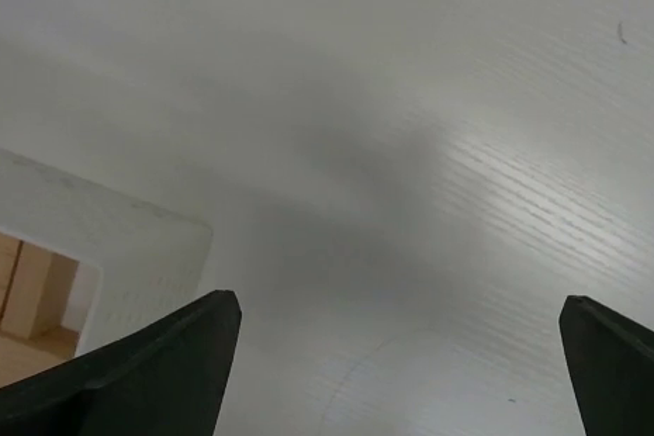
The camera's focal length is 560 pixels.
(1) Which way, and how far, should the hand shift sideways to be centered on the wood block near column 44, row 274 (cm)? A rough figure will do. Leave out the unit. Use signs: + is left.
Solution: 17
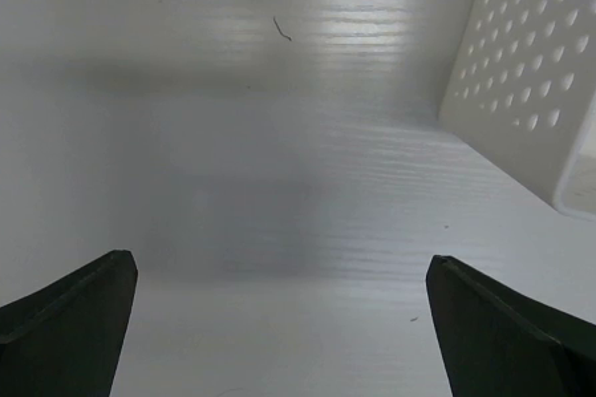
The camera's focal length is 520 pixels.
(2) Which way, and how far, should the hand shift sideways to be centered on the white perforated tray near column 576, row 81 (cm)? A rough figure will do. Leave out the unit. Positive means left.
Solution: -7
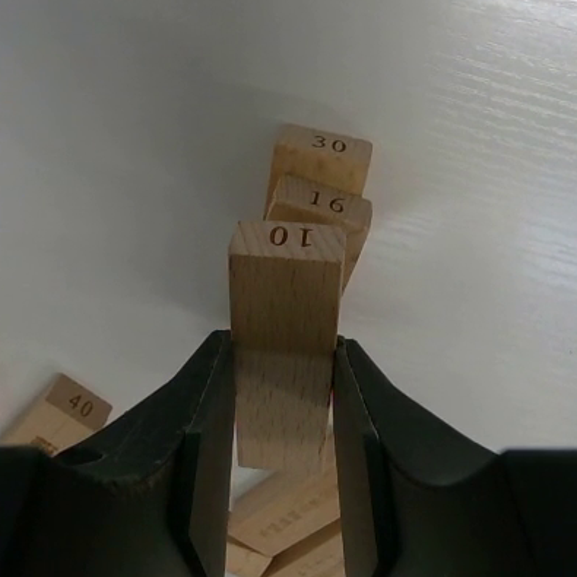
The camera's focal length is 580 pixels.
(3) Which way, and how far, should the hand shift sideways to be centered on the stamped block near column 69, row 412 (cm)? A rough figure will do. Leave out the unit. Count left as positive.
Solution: 8
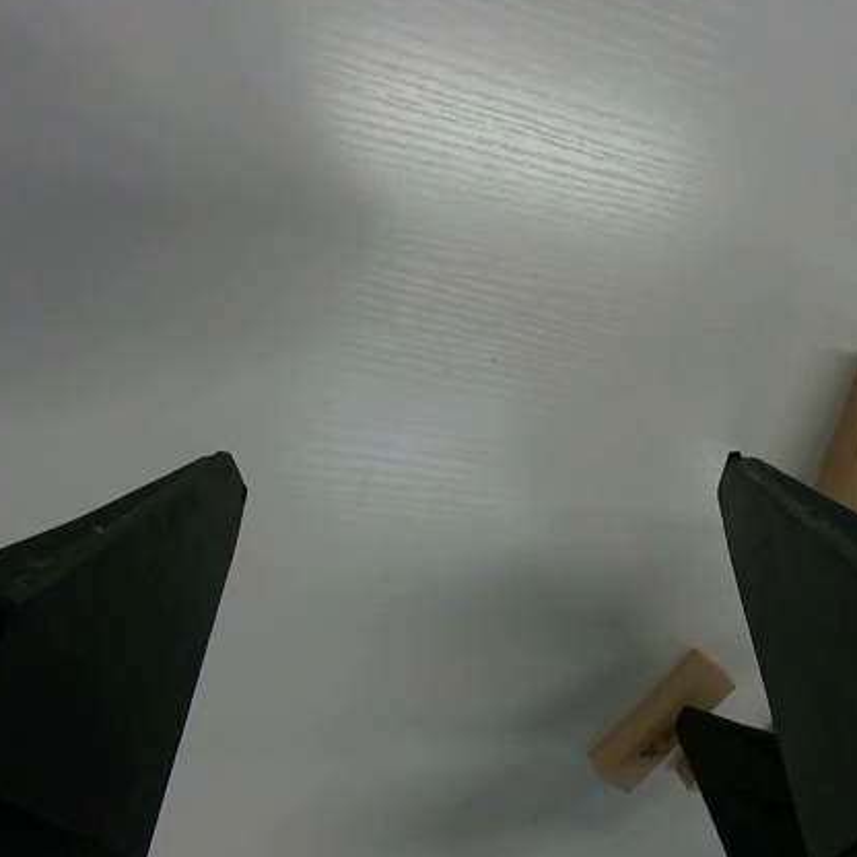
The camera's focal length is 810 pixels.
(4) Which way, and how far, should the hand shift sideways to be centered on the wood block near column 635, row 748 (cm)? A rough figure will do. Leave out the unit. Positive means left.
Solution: -6
